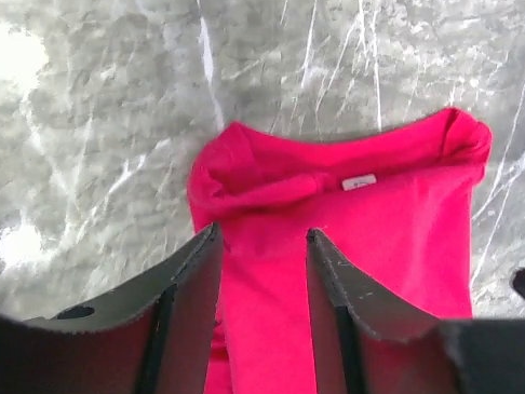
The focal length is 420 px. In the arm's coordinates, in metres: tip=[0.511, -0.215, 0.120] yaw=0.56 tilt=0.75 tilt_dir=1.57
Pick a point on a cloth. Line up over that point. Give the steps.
Cloth: at (268, 188)
Spot straight below the gripper: (195, 177)
Error right in the picture ~ 0.039 m
Error up in the picture ~ -0.008 m
Picture right, in the arm's axes = (cos(yaw), sin(yaw)) = (cos(0.56), sin(0.56)) = (0.847, 0.531)
Picture up, in the arm's axes = (-sin(yaw), cos(yaw)) = (-0.531, 0.847)
Move = error right * picture right + error up * picture up = 0.039 * (0.847, 0.531) + (-0.008) * (-0.531, 0.847) = (0.037, 0.014) m
New position = tip + move = (0.511, -0.215) + (0.037, 0.014) = (0.548, -0.201) m
Length of the move = sqrt(0.037**2 + 0.014**2) = 0.040 m
Lined up to begin with (within 0.02 m)? 0.040 >= 0.02, so no
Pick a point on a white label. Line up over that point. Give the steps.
White label: at (354, 182)
Spot straight below the gripper: (195, 177)
Error right in the picture ~ 0.103 m
Error up in the picture ~ -0.013 m
Picture right, in the arm's axes = (cos(yaw), sin(yaw)) = (cos(0.56), sin(0.56)) = (0.847, 0.531)
Picture up, in the arm's axes = (-sin(yaw), cos(yaw)) = (-0.531, 0.847)
Move = error right * picture right + error up * picture up = 0.103 * (0.847, 0.531) + (-0.013) * (-0.531, 0.847) = (0.094, 0.044) m
New position = tip + move = (0.511, -0.215) + (0.094, 0.044) = (0.605, -0.171) m
Length of the move = sqrt(0.094**2 + 0.044**2) = 0.104 m
Lined up to begin with (within 0.02 m)? 0.104 >= 0.02, so no
